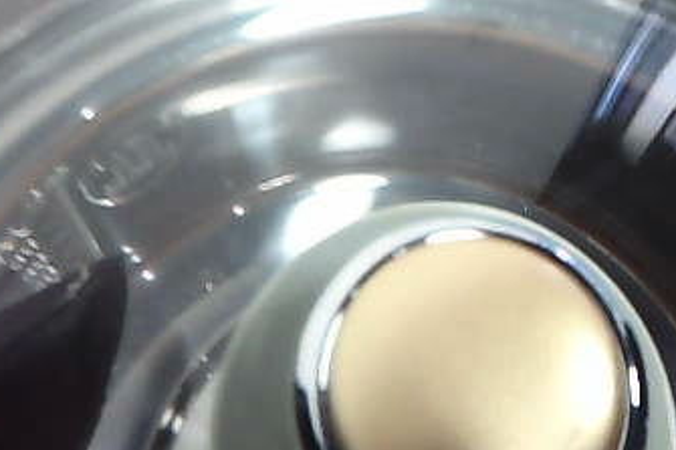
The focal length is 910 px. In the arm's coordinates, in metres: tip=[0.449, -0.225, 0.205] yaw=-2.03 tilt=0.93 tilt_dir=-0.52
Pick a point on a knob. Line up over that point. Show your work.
Knob: at (475, 388)
Spot straight below the gripper: (437, 281)
Gap right in the picture: about 0.004 m
Gap up in the picture: about -0.017 m
Picture right, in the arm's axes = (cos(yaw), sin(yaw)) = (cos(-2.03), sin(-2.03)) = (-0.443, -0.896)
Picture up, in the arm's axes = (-sin(yaw), cos(yaw)) = (0.896, -0.443)
Move = gap right * picture right + gap up * picture up = 0.004 * (-0.443, -0.896) + (-0.017) * (0.896, -0.443) = (-0.017, 0.004) m
Target = tip + move = (0.449, -0.225) + (-0.017, 0.004) = (0.432, -0.221) m
Distance to move = sqrt((-0.017)^2 + 0.004^2) = 0.017 m
Lined up before moving (within 0.02 m)? 0.017 < 0.02, so yes
